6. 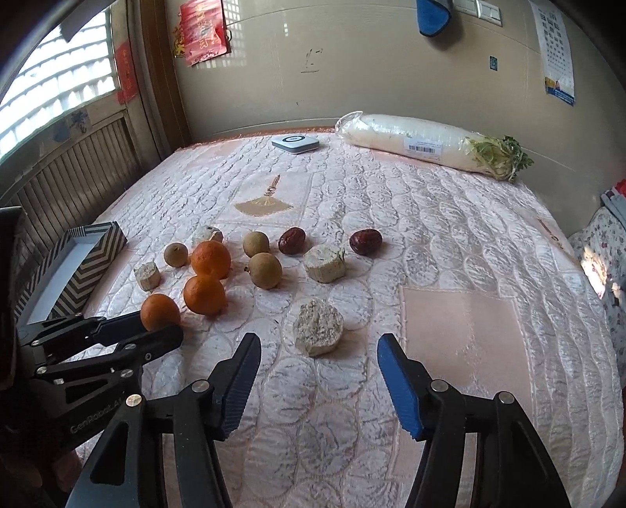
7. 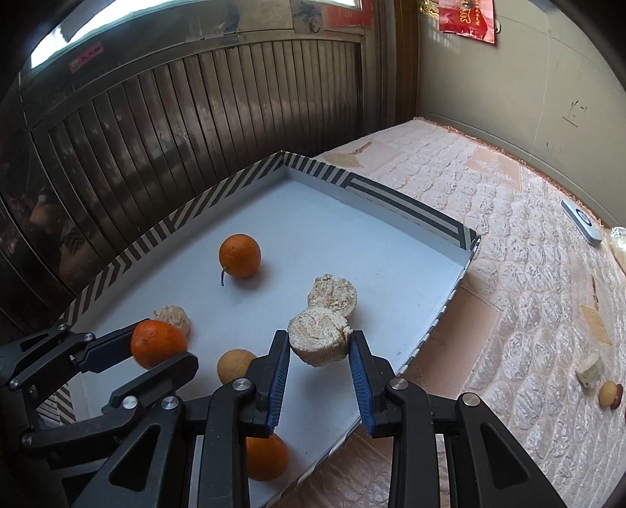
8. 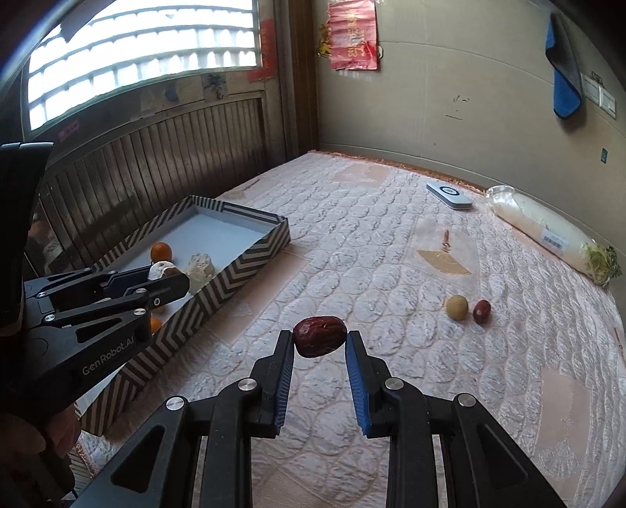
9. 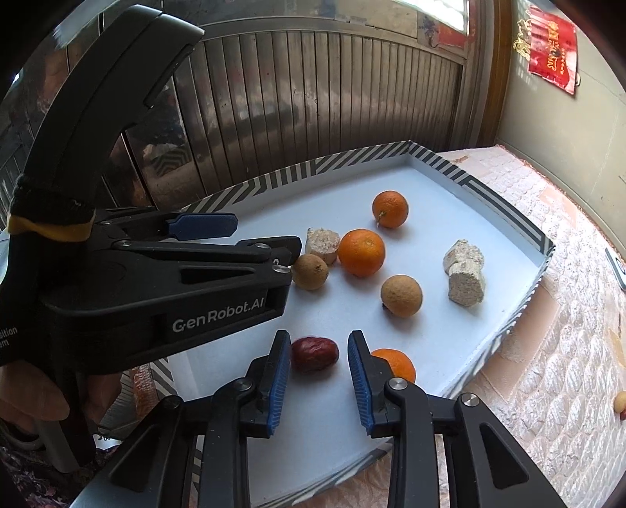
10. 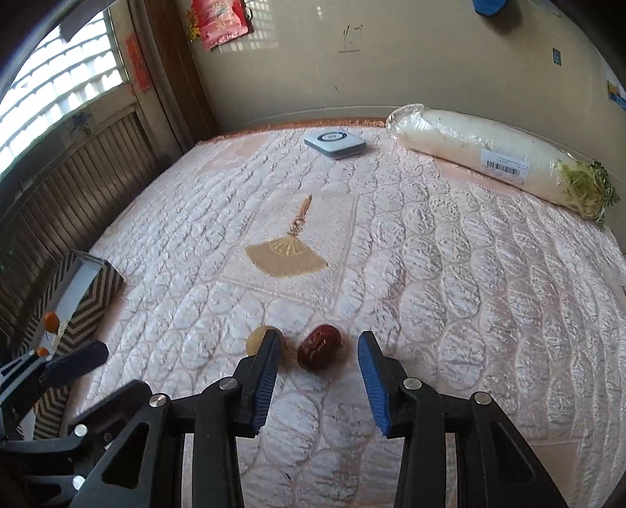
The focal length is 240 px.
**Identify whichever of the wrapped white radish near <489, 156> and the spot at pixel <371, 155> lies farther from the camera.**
The spot at pixel <371, 155> is the more distant one.

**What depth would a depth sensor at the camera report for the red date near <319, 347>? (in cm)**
Maybe 12.5 centimetres.

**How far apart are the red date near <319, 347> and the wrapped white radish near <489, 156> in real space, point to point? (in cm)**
That's roughly 26.0 centimetres.

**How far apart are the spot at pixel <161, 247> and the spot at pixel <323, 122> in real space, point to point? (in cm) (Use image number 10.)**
About 37.7 centimetres apart.

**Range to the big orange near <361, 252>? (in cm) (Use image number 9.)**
About 15.7 centimetres.

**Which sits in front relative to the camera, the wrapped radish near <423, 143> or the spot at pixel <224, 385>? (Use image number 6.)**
Pretty sure it's the spot at pixel <224, 385>.

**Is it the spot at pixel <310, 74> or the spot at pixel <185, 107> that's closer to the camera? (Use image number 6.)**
Looks like the spot at pixel <310, 74>.

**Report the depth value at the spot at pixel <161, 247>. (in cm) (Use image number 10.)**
The spot at pixel <161, 247> sits about 24.0 centimetres away.

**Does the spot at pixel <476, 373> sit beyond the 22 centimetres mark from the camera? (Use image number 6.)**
No.

